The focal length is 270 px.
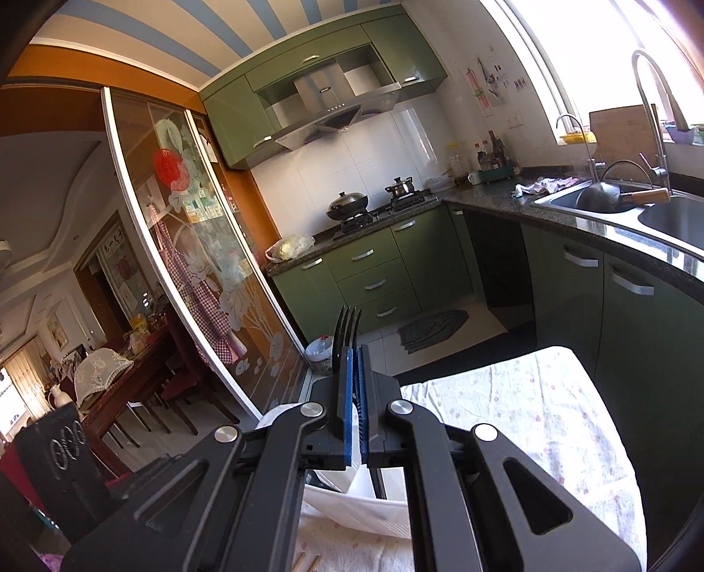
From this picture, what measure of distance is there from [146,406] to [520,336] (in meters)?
2.925

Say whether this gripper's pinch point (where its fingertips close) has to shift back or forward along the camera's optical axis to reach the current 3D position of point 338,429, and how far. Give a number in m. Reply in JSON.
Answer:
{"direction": "back", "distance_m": 0.053}

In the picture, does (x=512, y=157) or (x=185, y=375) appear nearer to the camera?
(x=512, y=157)

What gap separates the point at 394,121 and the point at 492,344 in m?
1.827

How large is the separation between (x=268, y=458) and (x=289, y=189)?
2.305 m

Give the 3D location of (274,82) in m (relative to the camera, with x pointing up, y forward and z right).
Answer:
(1.499, 1.470, -0.542)

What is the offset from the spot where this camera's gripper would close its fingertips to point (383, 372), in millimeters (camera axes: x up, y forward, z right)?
(-470, 1504, 209)

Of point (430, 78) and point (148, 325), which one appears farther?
point (148, 325)

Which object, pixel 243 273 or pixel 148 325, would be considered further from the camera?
pixel 148 325

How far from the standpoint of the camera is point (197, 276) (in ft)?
3.796

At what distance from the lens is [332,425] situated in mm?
78

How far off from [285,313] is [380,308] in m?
0.679

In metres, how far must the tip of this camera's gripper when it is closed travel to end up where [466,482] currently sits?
0.080

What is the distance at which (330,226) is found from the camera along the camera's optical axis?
2217 millimetres

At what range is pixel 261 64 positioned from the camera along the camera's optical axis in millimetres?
1400

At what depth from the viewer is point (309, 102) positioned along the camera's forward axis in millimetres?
1599

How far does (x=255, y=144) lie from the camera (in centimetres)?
164.7

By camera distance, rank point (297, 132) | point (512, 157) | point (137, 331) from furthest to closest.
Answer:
point (137, 331) → point (297, 132) → point (512, 157)

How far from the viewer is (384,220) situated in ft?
5.518

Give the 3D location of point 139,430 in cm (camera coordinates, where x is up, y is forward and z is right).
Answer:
(-151.5, 197.8, -227.5)

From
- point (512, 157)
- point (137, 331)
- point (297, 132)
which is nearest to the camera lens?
point (512, 157)

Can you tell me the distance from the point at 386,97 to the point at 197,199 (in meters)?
1.388

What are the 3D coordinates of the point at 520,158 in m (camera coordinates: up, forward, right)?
(0.811, 1.280, 1.047)

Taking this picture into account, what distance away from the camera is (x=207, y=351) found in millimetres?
1014

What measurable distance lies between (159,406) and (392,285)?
9.092ft

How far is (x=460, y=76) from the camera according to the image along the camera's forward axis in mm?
1315

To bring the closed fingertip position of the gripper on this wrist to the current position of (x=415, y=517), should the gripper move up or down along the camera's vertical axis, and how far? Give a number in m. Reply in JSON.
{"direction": "down", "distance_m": 0.017}
